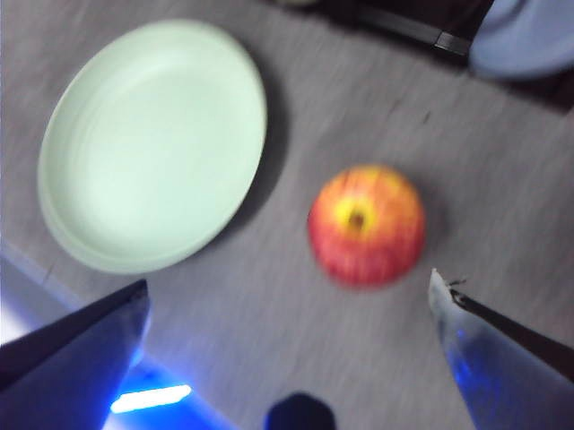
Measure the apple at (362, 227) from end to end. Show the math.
Actual span ~ 6.8 cm
Opposite edges: (311, 247), (422, 204)
Apparent span = sqrt((422 - 311)**2 + (247 - 204)**2) = 119 px
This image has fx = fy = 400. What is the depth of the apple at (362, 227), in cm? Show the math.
Distance from the camera = focal length * actual span / apparent span = 400 * 6.8 / 119 = 22.9 cm
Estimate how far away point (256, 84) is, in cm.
31.8
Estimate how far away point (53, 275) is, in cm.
34.8
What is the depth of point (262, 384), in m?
0.29
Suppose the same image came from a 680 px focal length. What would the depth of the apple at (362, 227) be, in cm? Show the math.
Distance from the camera = focal length * actual span / apparent span = 680 * 6.8 / 119 = 38.9 cm
